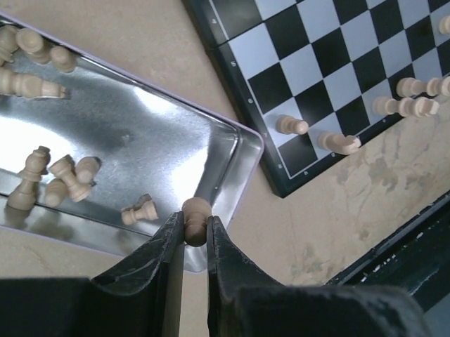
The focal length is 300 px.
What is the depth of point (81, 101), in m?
0.220
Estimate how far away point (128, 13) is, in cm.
21.8
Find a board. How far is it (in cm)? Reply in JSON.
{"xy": [310, 56], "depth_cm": 25.1}
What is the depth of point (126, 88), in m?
0.227
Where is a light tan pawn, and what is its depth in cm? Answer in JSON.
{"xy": [22, 196], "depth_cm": 20.9}
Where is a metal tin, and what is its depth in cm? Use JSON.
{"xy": [178, 154], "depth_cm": 25.2}
